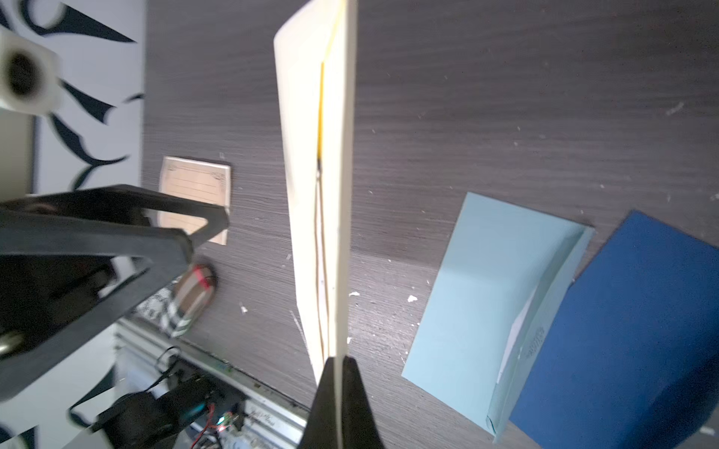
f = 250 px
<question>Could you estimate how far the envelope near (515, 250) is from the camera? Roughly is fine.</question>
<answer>25 cm</answer>
